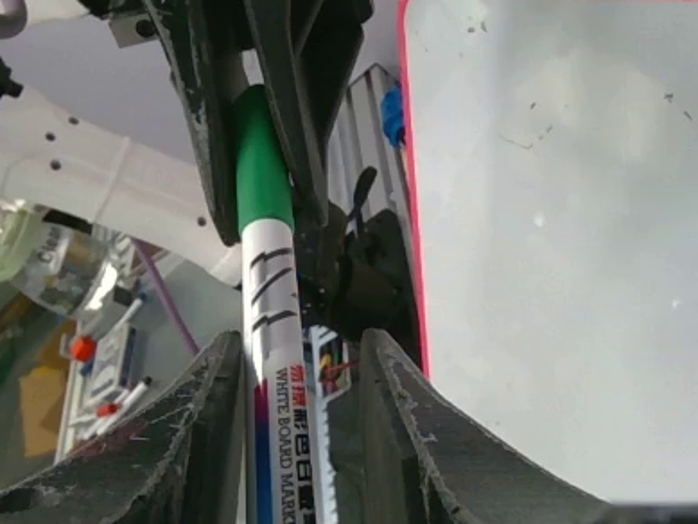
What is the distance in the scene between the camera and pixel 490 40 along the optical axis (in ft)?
1.179

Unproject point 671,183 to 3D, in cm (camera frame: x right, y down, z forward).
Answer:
(11.8, -2.9, 28.6)

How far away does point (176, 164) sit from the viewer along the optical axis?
1.728 ft

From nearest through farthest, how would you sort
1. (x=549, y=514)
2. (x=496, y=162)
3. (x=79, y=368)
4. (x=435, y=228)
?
(x=549, y=514)
(x=496, y=162)
(x=435, y=228)
(x=79, y=368)

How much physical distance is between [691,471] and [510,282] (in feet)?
0.397

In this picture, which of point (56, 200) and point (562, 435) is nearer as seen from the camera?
point (562, 435)

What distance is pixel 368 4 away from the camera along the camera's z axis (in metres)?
0.211

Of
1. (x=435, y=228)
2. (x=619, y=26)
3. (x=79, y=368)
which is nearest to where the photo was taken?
(x=619, y=26)

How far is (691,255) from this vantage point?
0.287 meters

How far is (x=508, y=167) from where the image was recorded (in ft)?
1.220

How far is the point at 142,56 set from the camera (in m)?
0.787

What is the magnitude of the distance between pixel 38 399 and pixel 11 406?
0.815 metres

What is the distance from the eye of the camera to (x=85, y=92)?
0.820 meters

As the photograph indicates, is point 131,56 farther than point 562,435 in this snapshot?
Yes

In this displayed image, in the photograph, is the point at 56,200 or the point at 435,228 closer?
the point at 435,228

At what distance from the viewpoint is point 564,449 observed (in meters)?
0.392

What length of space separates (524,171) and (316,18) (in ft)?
0.629

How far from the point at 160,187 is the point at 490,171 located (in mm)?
233

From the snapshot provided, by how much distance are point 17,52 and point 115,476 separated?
0.802 meters

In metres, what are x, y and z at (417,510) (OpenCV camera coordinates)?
(0.006, 0.023, 0.072)

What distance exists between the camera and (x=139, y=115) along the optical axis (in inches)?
33.38

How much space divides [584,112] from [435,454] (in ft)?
0.852

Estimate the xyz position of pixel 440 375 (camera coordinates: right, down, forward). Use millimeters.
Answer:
(57, 71, 493)
